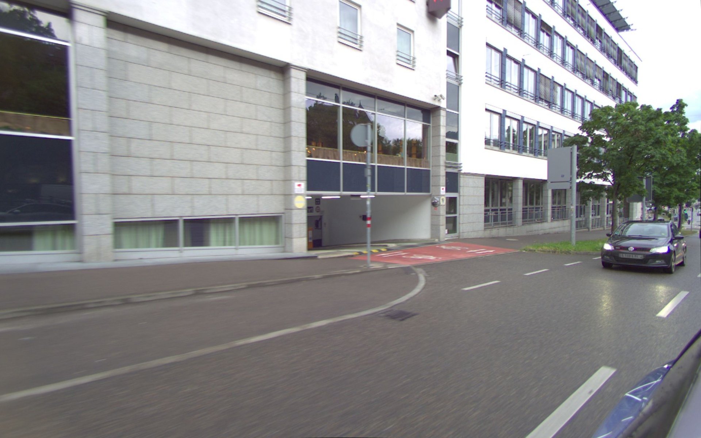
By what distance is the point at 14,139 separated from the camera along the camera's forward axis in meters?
7.96

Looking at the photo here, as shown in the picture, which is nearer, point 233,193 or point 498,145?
point 233,193

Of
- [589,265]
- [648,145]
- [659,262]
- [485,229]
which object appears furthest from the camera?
[485,229]

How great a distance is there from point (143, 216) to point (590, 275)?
1169cm

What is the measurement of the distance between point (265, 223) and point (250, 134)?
9.56 feet

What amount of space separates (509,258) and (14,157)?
13.8 metres

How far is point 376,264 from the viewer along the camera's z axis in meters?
9.87

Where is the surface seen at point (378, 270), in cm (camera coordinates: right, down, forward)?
(83, 135, 920)

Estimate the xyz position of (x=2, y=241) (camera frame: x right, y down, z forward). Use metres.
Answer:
(-7.73, 0.57, 8.17)

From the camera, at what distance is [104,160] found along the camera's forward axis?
28.2 feet

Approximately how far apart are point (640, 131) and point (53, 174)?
21.7 m

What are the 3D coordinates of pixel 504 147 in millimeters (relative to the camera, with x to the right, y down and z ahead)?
(9531, -3909, 21745)

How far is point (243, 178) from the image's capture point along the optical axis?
450 inches

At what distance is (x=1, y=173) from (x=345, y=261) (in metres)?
8.19

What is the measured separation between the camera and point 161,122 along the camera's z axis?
985 centimetres

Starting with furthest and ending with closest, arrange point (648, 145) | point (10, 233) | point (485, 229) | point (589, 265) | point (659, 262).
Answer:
1. point (485, 229)
2. point (648, 145)
3. point (589, 265)
4. point (659, 262)
5. point (10, 233)

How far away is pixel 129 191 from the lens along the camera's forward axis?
9382 millimetres

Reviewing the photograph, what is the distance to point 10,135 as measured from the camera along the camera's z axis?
791 centimetres

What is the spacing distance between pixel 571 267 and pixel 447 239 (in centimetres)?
715

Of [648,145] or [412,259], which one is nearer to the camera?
[412,259]

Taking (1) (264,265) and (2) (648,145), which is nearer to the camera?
(1) (264,265)

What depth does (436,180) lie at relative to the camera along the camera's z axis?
700 inches

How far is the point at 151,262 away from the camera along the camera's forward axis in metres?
8.66
